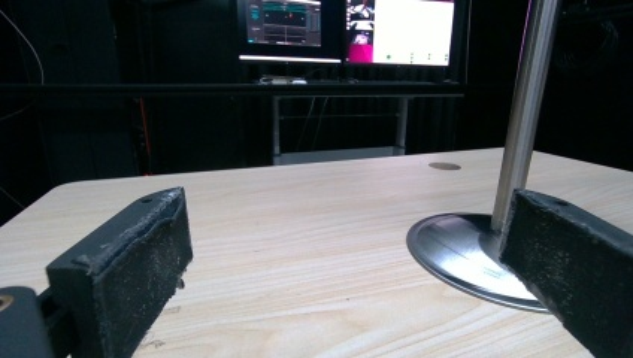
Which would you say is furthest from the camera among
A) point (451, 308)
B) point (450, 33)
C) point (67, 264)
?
point (450, 33)

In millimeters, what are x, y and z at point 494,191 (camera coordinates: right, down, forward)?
(235, 17, 420)

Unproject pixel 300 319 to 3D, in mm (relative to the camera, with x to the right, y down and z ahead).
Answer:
(-8, 84, 192)

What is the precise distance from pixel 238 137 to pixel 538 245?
149.5 cm

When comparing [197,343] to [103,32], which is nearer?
[197,343]

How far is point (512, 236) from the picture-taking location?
88 mm

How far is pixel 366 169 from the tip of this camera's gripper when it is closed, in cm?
39.6

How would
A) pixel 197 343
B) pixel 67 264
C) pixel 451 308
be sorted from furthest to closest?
pixel 451 308, pixel 197 343, pixel 67 264

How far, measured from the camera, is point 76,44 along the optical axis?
1.053 m

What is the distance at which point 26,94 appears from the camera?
86.6 cm

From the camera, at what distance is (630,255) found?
6.1 cm

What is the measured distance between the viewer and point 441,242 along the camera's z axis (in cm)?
27.3

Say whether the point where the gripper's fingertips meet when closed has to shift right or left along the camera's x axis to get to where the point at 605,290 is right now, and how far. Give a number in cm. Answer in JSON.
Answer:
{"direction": "right", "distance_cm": 4.8}

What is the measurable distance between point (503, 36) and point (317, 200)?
1360 millimetres

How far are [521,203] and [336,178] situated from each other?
0.377m

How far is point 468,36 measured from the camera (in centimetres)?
134.6

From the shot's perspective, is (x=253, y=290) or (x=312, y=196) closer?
(x=253, y=290)

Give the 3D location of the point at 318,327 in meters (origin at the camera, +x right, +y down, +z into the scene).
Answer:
(0.002, 0.086, 0.186)

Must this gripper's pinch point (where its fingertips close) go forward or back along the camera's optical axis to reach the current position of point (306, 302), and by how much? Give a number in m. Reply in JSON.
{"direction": "forward", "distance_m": 0.095}

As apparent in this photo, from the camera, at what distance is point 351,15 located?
1.138m

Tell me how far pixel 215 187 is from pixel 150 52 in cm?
110.1

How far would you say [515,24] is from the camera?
1281 millimetres

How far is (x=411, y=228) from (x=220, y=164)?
138.7 centimetres

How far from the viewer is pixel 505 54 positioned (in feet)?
4.341

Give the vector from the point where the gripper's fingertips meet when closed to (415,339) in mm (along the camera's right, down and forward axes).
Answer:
(45, 83, 65)

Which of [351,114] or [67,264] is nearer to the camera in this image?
[67,264]

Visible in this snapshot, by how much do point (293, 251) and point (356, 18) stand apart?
3.586 feet
